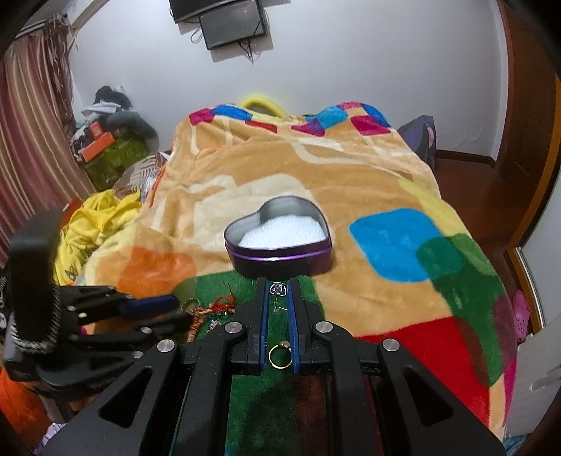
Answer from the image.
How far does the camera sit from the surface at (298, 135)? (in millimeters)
636

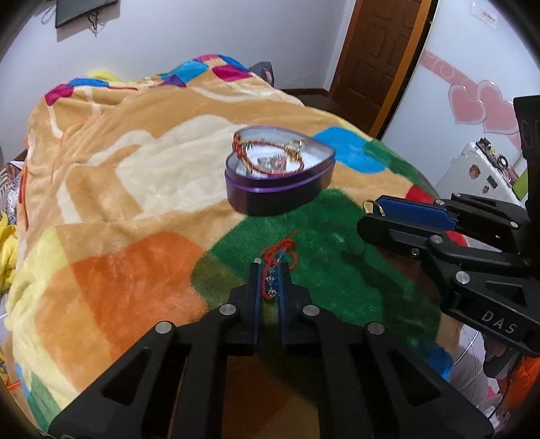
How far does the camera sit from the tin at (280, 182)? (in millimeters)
147

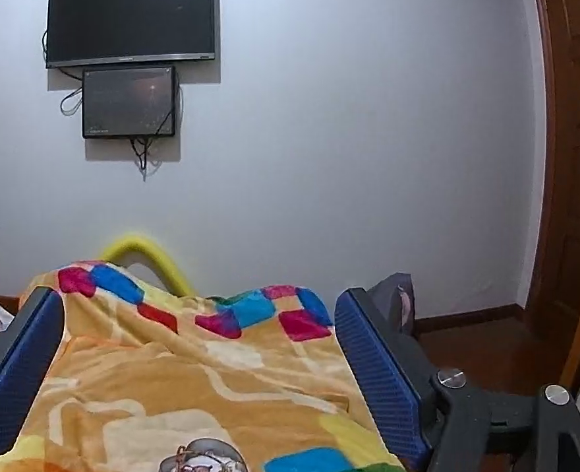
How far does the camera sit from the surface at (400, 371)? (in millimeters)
107

